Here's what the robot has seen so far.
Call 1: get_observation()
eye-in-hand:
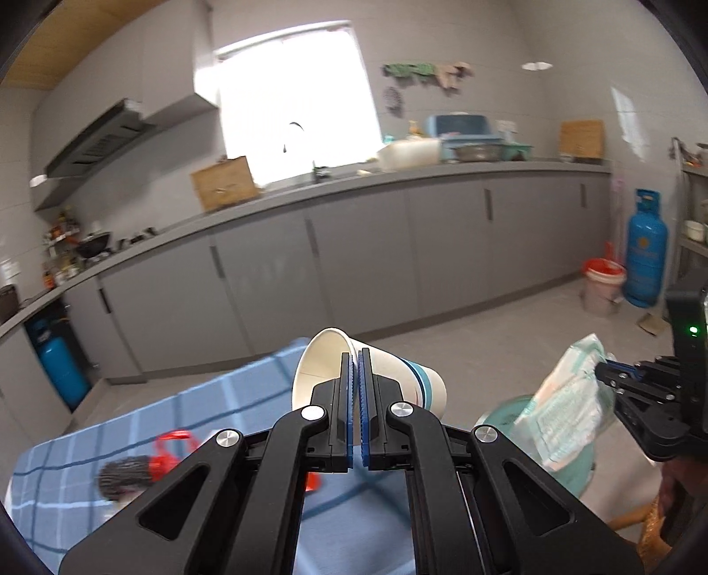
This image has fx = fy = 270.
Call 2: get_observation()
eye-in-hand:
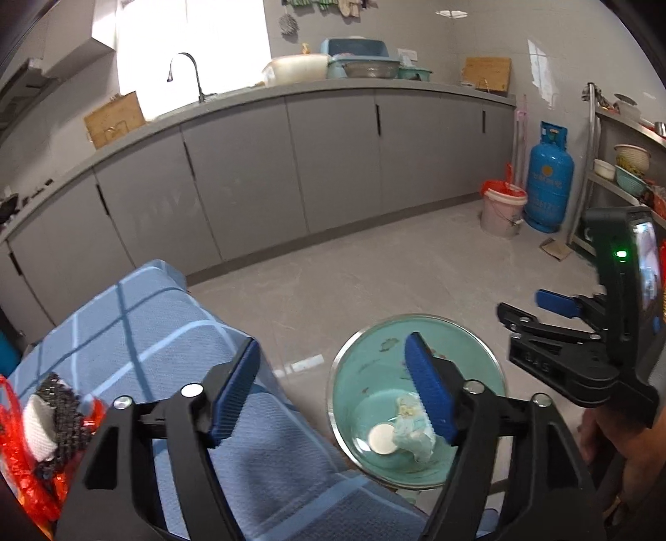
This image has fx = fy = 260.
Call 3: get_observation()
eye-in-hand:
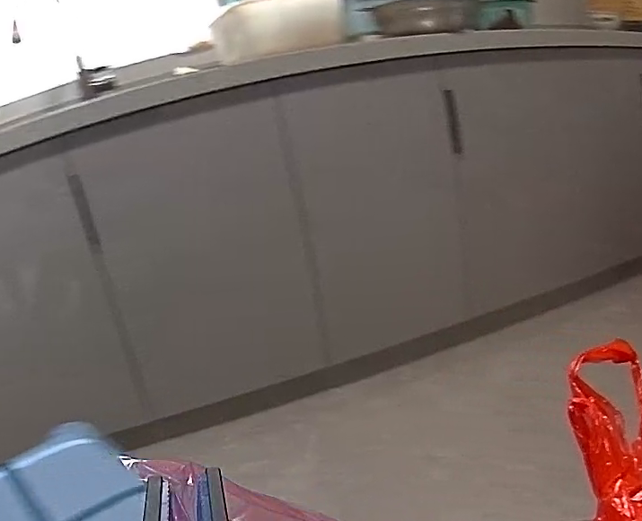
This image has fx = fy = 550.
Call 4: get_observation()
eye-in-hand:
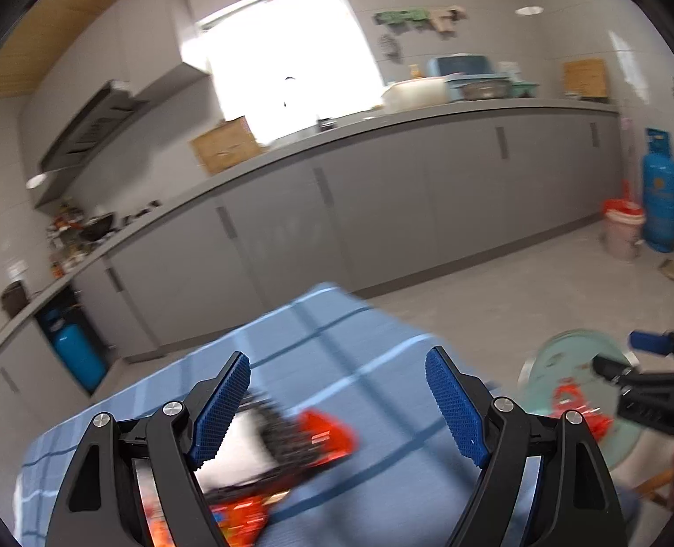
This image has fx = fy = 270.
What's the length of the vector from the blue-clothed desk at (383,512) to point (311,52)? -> It's about 73.0 in.
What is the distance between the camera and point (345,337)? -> About 13.1 in from the camera.
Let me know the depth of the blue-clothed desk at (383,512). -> It's 5.4 in away.
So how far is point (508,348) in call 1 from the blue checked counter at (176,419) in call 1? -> Best guess: 47.6 in.
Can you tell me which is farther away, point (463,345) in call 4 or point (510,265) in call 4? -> Probably point (510,265) in call 4.
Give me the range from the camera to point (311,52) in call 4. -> Point (311,52) in call 4 sits about 48.3 in away.
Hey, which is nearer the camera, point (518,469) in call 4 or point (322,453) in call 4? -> Closer: point (518,469) in call 4
